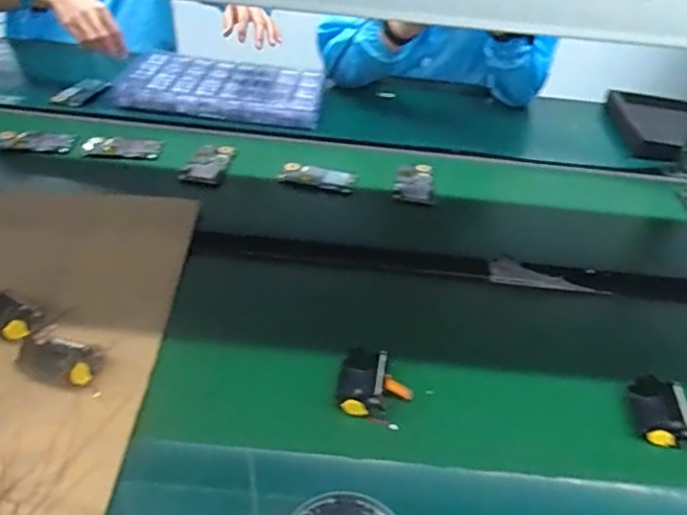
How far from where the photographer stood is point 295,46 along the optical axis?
1228 mm

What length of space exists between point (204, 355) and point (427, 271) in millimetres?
321

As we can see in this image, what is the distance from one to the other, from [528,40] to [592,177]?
0.289m

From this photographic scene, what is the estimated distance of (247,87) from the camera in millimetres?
1134

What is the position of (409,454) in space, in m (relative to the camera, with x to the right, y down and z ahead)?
(0.068, 0.204, 0.581)

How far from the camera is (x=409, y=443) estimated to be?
58.3 cm

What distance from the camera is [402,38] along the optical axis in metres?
1.050

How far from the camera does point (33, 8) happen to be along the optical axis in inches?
42.81

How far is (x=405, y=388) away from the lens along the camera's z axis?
23.57 inches

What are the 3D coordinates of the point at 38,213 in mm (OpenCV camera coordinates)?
(-436, -63, 796)

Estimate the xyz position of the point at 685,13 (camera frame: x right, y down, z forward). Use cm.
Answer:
(17.0, -12.1, 28.1)

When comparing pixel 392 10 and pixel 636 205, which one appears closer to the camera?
pixel 392 10

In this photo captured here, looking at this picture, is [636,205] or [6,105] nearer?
[636,205]

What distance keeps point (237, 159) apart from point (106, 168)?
0.217m

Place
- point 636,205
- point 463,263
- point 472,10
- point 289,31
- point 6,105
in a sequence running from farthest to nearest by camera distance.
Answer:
point 289,31 → point 6,105 → point 636,205 → point 463,263 → point 472,10

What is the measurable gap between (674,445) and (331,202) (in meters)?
0.559

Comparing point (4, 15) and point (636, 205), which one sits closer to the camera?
point (636, 205)

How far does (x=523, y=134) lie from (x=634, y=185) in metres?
0.330

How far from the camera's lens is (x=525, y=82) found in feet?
3.854

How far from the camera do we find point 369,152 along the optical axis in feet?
3.354

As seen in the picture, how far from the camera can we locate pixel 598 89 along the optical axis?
1306 millimetres

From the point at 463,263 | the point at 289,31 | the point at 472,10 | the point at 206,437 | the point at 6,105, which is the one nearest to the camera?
the point at 472,10

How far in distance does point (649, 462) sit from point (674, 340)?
0.798ft
